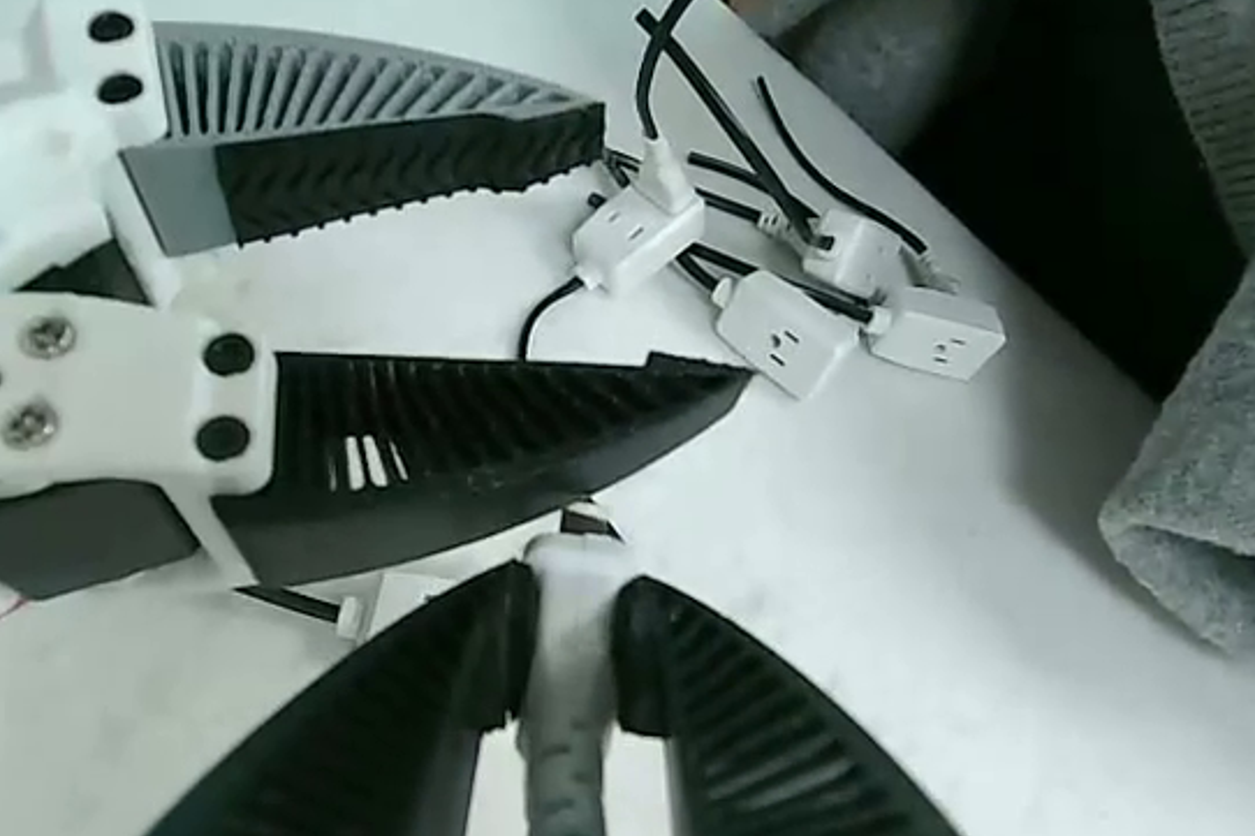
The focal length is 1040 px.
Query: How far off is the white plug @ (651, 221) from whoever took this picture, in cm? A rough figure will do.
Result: Around 40 cm.
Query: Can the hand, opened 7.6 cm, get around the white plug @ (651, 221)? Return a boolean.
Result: True
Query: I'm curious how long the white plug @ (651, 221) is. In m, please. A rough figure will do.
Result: Around 0.05 m.
